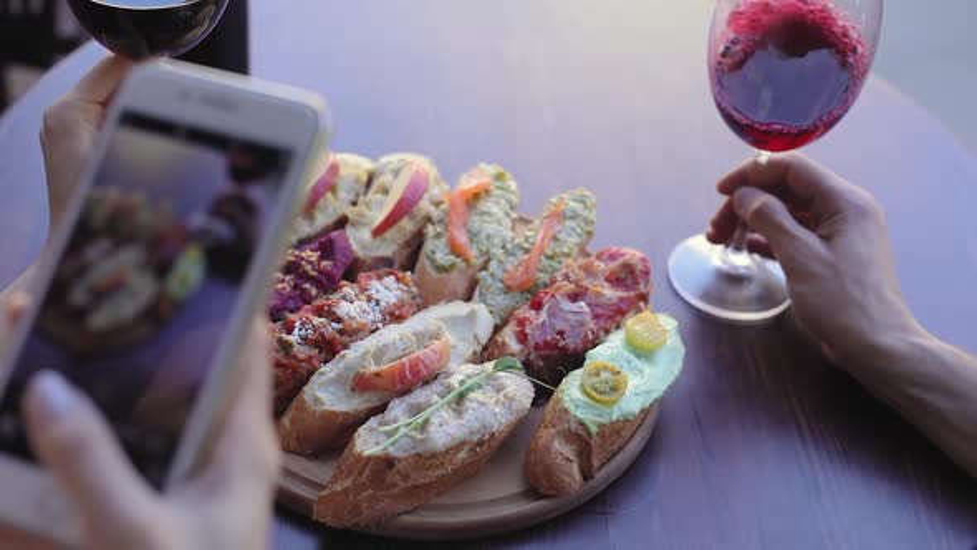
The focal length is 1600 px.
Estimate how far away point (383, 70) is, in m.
1.147
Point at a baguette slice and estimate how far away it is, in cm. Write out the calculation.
Location: (423, 449)
Opposite edges: (317, 519), (525, 380)
Size in the image = √((525 - 317)² + (519 - 380)²) = 250 px
Actual size ≈ 12.9 cm
Distance = focal length × actual size / size in the image = 1600 × 12.9 / 250 = 82.6 cm
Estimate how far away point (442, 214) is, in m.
0.987
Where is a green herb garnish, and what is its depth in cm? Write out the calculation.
Location: (446, 400)
Opposite edges: (363, 453), (520, 363)
Size in the image = √((520 - 363)² + (453 - 363)²) = 181 px
Actual size ≈ 9.6 cm
Distance = focal length × actual size / size in the image = 1600 × 9.6 / 181 = 84.9 cm
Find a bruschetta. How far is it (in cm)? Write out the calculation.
Location: (375, 352)
Opposite edges: (280, 439), (482, 305)
Size in the image = √((482 - 280)² + (439 - 305)²) = 242 px
Actual size ≈ 13.1 cm
Distance = focal length × actual size / size in the image = 1600 × 13.1 / 242 = 86.6 cm
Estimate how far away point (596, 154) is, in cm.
108.4
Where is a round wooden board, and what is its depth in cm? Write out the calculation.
Location: (471, 496)
Opposite edges: (282, 502), (626, 469)
Size in the image = √((626 - 282)² + (502 - 469)²) = 346 px
Actual size ≈ 17.9 cm
Distance = focal length × actual size / size in the image = 1600 × 17.9 / 346 = 82.8 cm
